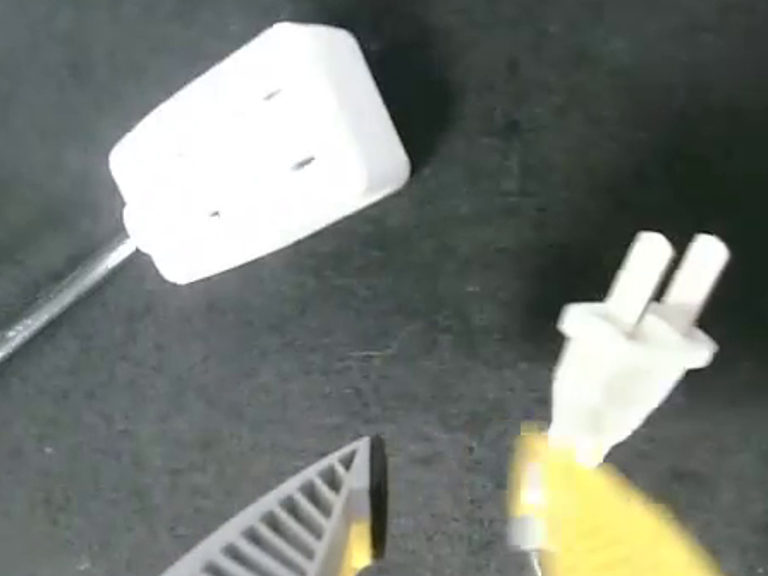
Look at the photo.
The socket doesn't move. Which way, right or left, does the white two-prong plug need to travel in the image to reach it? left
Can you confirm whether the socket is wider than 1 centimetre? Answer yes or no. yes
The socket remains still. In the picture, must the white two-prong plug travel down or up to get to it? up
